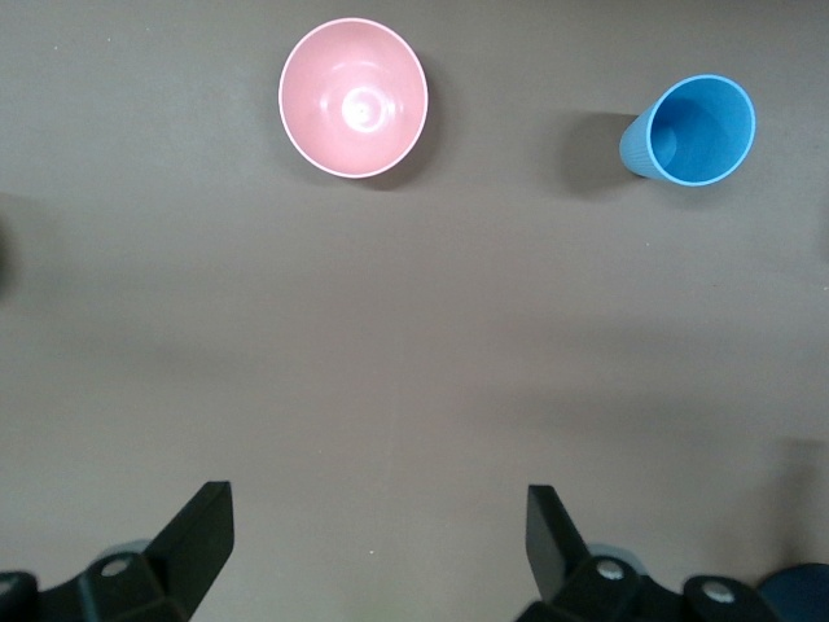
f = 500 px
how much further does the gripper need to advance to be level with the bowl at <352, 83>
~35.1 cm.
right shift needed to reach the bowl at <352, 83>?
Nope.
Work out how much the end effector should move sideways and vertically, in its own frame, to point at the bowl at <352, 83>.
4.9 cm to the left / 24.3 cm up.
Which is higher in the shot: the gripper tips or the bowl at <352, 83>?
The bowl at <352, 83>.
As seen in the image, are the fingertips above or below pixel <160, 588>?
Above.
